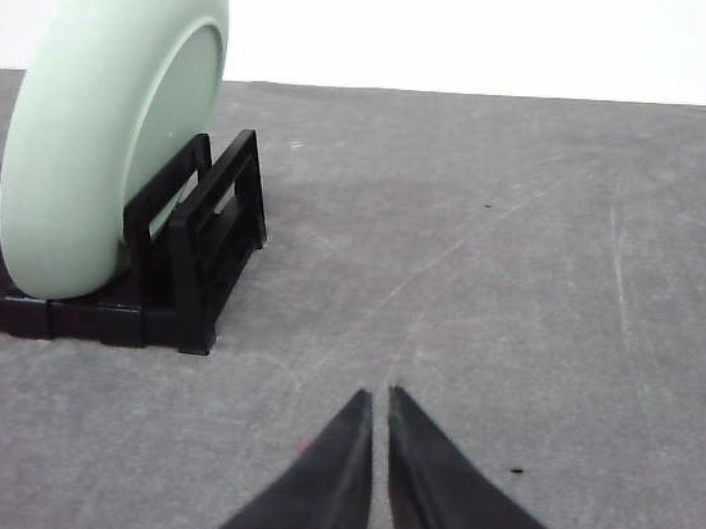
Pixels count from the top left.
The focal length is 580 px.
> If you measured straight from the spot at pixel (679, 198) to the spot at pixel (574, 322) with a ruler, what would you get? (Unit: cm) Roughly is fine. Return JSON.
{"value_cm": 21}
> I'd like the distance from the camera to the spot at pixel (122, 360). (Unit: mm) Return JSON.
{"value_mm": 296}
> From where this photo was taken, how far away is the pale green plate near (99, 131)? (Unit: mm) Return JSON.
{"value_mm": 225}
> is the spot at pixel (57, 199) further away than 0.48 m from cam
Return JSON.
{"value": false}
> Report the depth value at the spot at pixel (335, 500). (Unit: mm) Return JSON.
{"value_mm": 80}
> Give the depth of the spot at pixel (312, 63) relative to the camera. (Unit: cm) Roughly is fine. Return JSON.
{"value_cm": 68}
